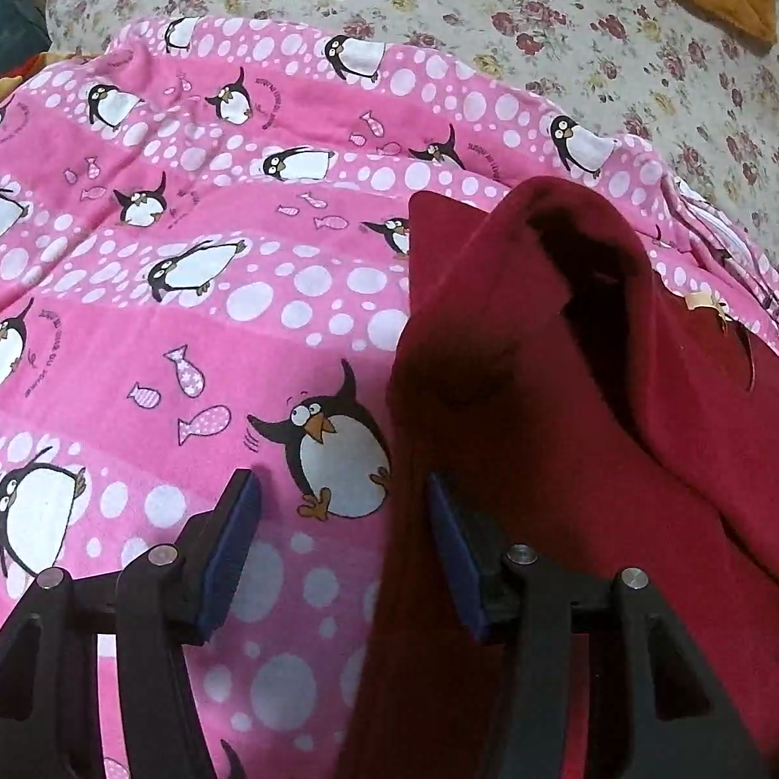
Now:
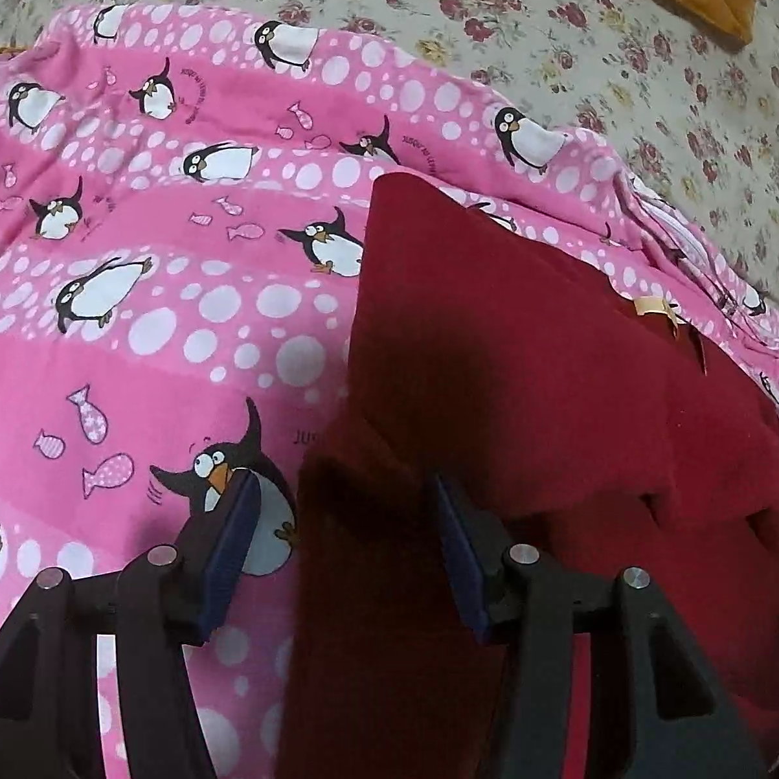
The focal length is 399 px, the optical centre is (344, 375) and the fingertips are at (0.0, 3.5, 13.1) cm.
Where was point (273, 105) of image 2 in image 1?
[345, 113]
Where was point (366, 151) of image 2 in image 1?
[433, 157]
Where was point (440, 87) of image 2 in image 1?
[499, 97]
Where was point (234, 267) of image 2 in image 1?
[323, 251]
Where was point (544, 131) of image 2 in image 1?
[596, 137]
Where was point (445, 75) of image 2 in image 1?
[504, 87]
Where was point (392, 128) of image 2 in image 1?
[458, 136]
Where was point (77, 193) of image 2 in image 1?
[161, 187]
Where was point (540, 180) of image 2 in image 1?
[594, 184]
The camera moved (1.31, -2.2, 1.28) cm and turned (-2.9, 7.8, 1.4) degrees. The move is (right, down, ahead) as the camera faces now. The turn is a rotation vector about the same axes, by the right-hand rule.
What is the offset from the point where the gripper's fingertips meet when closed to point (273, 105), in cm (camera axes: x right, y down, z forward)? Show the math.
In image 1: (345, 113)
Lens distortion: too large to triangulate
Depth by eye ~ 24.6 cm
Right of the camera ~ -5.3 cm
Down from the camera ~ -20.2 cm
From the fingertips = (right, down, depth) - fingertips = (-5.3, -20.2, 24.6) - (0.0, 3.5, 13.1) = (-5.3, -23.7, 11.5) cm
Between the fingers? no
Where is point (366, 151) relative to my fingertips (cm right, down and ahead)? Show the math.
In image 1: (433, 157)
Lens distortion: too large to triangulate
Depth by eye ~ 26.6 cm
Right of the camera ~ 1.6 cm
Down from the camera ~ -16.8 cm
From the fingertips = (right, down, depth) - fingertips = (1.6, -16.8, 26.6) - (0.0, 3.5, 13.1) = (1.6, -20.3, 13.5) cm
Between the fingers? no
